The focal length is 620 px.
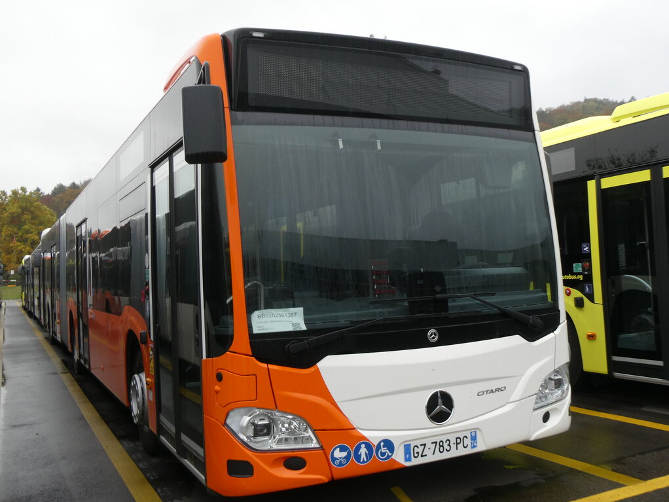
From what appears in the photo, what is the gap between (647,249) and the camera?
612cm

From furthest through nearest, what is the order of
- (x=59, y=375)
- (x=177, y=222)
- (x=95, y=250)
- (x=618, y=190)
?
(x=59, y=375)
(x=95, y=250)
(x=618, y=190)
(x=177, y=222)

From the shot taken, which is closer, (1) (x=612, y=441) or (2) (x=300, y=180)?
(2) (x=300, y=180)

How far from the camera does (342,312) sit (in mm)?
3457

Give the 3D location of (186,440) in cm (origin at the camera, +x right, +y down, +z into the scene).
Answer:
(-95, 122, 403)

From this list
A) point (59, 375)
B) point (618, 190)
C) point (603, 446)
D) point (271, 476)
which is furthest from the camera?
point (59, 375)

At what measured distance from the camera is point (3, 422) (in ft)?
23.9

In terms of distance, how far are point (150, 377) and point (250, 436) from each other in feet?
6.40

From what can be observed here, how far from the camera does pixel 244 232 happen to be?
336 centimetres

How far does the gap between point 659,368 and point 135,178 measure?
5.28 meters

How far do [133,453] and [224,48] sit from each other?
12.7ft

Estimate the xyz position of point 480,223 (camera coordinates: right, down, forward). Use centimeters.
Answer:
(94, -18, 397)

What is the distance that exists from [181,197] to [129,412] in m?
4.24

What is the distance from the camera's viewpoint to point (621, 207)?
6.40m

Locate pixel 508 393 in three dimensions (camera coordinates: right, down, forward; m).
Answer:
(1.08, 0.89, 3.83)

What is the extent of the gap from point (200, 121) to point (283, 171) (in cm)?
53

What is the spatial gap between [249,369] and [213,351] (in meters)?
0.28

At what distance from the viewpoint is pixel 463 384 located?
367 centimetres

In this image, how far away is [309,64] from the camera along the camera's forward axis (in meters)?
3.68

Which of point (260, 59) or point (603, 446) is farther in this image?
point (603, 446)

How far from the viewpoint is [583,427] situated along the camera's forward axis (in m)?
5.69

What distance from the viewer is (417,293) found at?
12.0 ft
